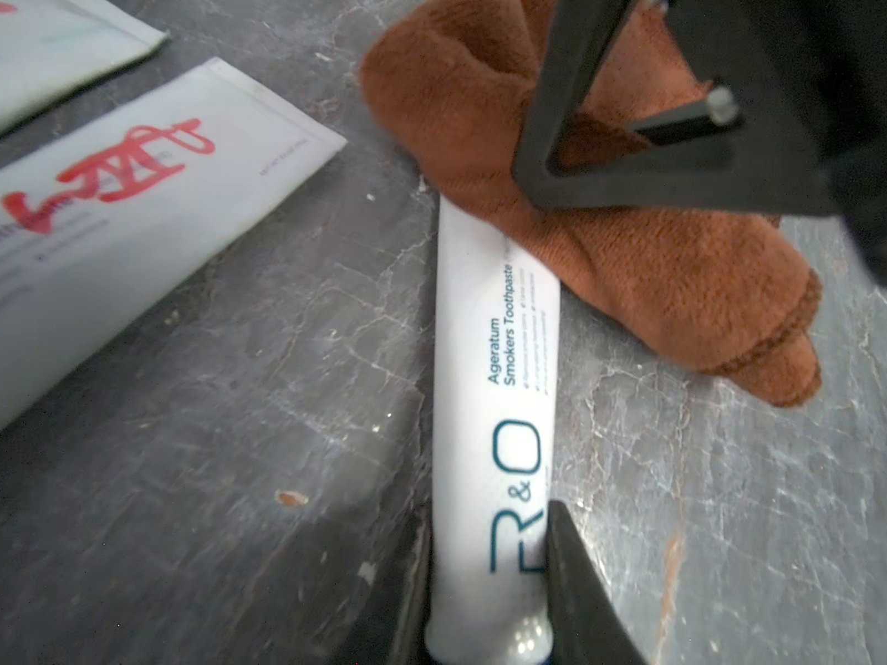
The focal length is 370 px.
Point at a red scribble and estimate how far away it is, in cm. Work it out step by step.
Location: (118, 160)
Opposite edges: (96, 153), (121, 200)
Apparent size = √((121 - 96)² + (200 - 153)²) = 53 px
Physical size ≈ 1.5 cm
Depth = focal length · physical size / apparent size = 370 · 1.5 / 53 = 10.5 cm
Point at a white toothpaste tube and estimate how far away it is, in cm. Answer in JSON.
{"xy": [499, 292], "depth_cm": 11.0}
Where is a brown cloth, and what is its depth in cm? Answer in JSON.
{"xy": [698, 278], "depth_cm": 10.3}
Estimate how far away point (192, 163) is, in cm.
10.9
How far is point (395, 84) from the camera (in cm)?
11.1
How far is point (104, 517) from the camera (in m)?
0.079
